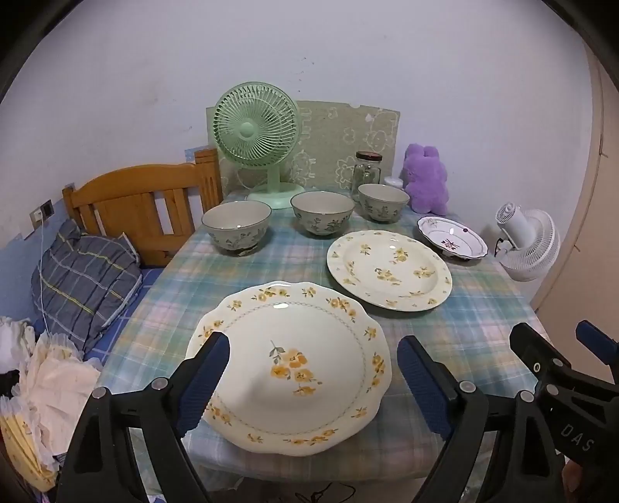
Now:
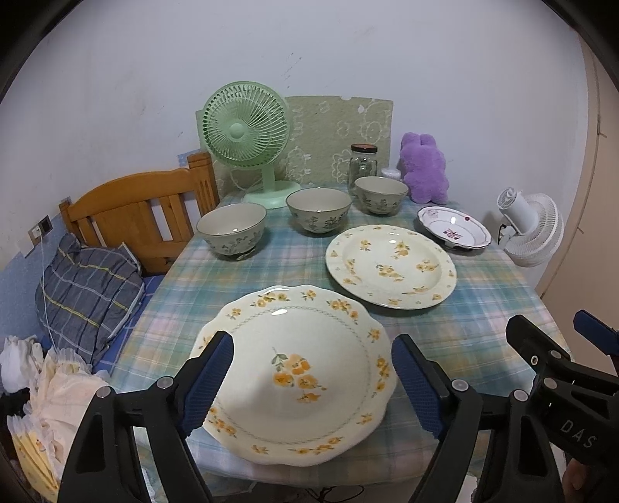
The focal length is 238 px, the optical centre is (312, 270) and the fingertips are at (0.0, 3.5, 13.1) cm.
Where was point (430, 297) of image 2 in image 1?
[425, 301]
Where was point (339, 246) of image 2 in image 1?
[340, 248]
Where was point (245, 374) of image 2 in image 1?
[243, 365]
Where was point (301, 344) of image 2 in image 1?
[299, 338]
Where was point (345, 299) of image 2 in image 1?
[344, 298]
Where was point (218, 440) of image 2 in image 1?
[213, 427]
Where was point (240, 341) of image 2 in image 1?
[239, 333]
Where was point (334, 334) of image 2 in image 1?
[331, 331]
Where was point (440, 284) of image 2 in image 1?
[436, 289]
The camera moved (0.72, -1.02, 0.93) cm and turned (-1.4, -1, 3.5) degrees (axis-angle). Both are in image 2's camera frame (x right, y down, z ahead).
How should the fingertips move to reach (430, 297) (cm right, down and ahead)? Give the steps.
Same point in image 1: (425, 301)
Lens distortion: small
Corrected for the turn = (425, 301) rotated by (1.4, 1, -3.5) degrees = (431, 288)
Parallax in y = 288 − 297 = -9 px, too small to triangulate
Depth ≈ 28.1 cm
Right of the camera ≈ 15.3 cm
Down from the camera ≈ 3.6 cm
Offset = (right, down, depth) − fingertips = (15.3, 3.6, 28.1) − (0.0, 3.5, 13.1) = (15.3, 0.1, 15.0) cm
If I closed now, would that point be between the fingertips? no
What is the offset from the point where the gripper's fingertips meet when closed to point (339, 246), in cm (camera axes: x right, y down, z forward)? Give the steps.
Same point in image 1: (340, 248)
Lens distortion: small
Corrected for the turn = (340, 248) rotated by (1.4, 1, -3.5) degrees = (343, 240)
Parallax in y = 240 − 246 = -6 px, too small to triangulate
Depth ≈ 37.8 cm
Right of the camera ≈ 4.4 cm
Down from the camera ≈ -3.7 cm
Offset = (right, down, depth) − fingertips = (4.4, -3.7, 37.8) − (0.0, 3.5, 13.1) = (4.4, -7.2, 24.7) cm
If I closed now, would that point be between the fingertips? no
